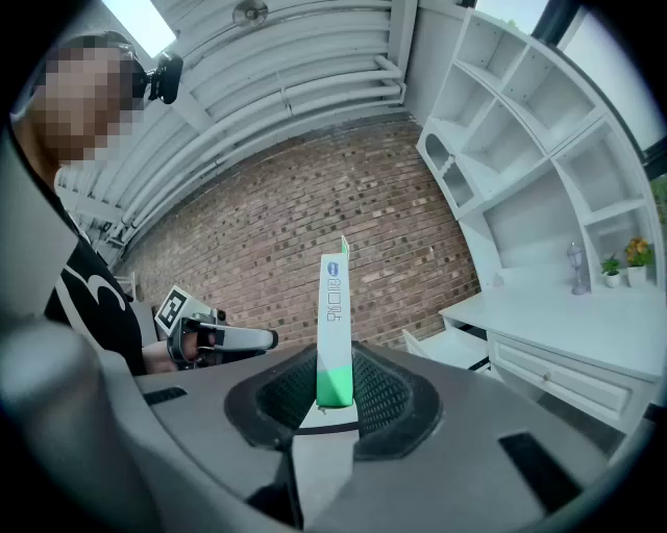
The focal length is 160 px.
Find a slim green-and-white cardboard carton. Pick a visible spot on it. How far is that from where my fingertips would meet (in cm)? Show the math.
Where the fingertips would meet: pixel (325, 339), depth ≈ 10.7 cm
Slim green-and-white cardboard carton: pixel (332, 312), depth ≈ 11.1 cm
Ahead = object depth - fingertip depth = 11.1 - 10.7 = 0.4 cm
Right of the fingertips ≈ 0.6 cm
Down from the fingertips ≈ -1.9 cm
Straight-line distance = √(ahead² + right² + down²) = √(0.4² + 0.6² + (-1.9)²) = 2.0 cm
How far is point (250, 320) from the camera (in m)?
1.082
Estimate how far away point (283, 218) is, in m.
1.137
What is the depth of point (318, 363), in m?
0.095
